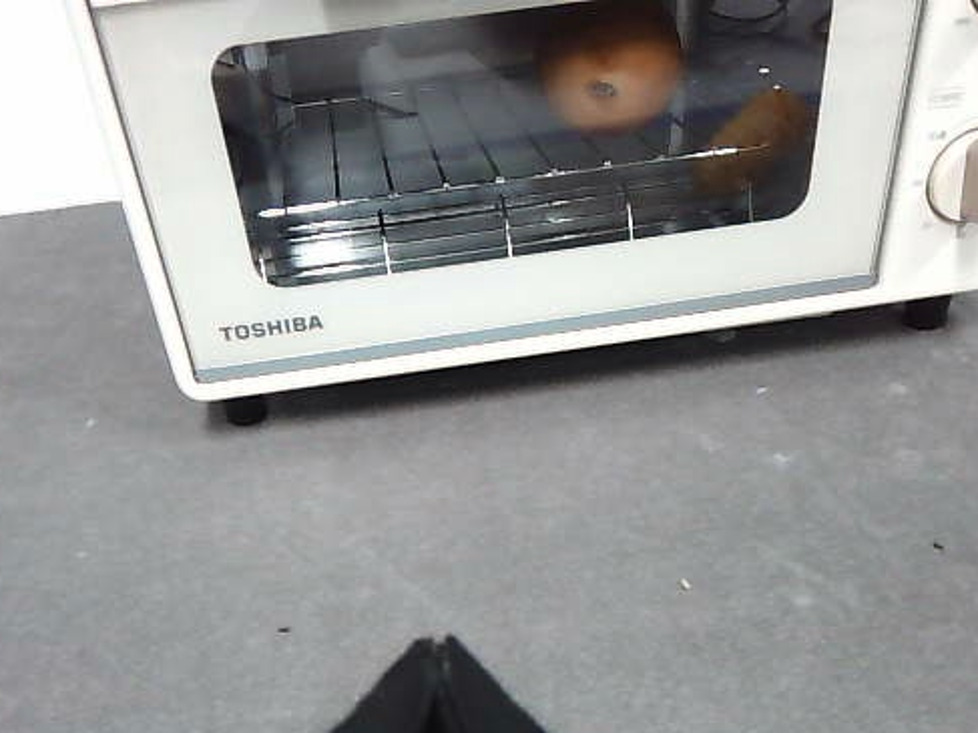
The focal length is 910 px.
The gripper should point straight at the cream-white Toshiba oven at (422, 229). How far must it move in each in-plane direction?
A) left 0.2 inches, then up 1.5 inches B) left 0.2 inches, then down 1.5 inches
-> A) left 0.2 inches, then up 1.5 inches
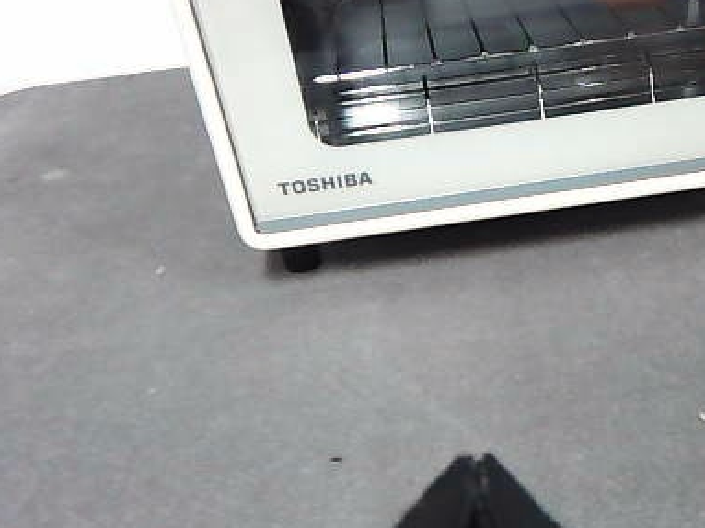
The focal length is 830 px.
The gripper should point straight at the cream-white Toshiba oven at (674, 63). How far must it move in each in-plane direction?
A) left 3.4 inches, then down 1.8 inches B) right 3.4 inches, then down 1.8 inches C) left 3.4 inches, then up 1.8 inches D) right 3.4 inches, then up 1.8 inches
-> D) right 3.4 inches, then up 1.8 inches
